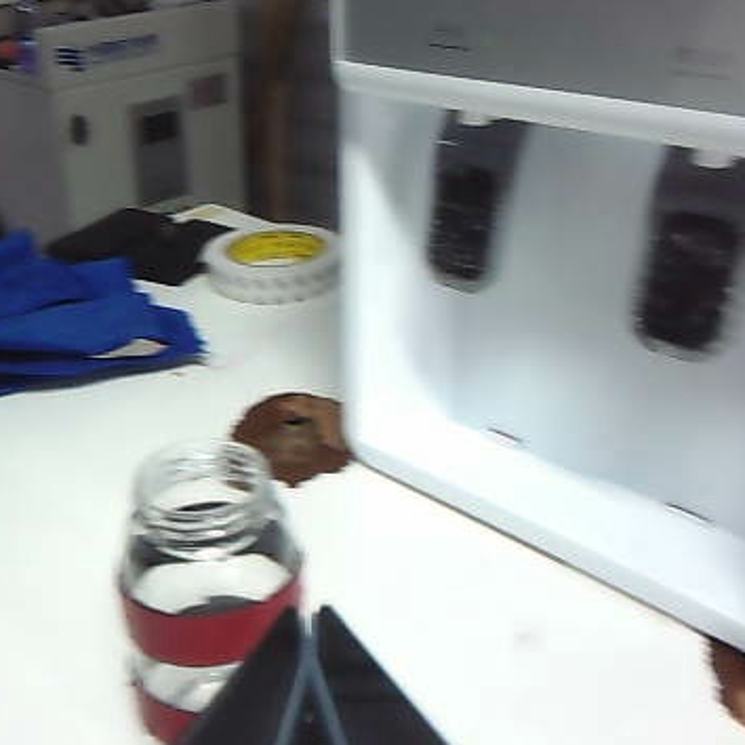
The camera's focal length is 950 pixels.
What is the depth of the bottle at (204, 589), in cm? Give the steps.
Physical size ≈ 5.7 cm
Opposite edges: (123, 602), (300, 575)
Size in the image = √((300 − 123)² + (602 − 575)²) = 179 px
Depth = focal length × physical size ÷ size in the image = 950 × 5.7 ÷ 179 = 30.3 cm
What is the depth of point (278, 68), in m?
2.024
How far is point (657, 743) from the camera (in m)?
0.350
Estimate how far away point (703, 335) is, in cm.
34.3
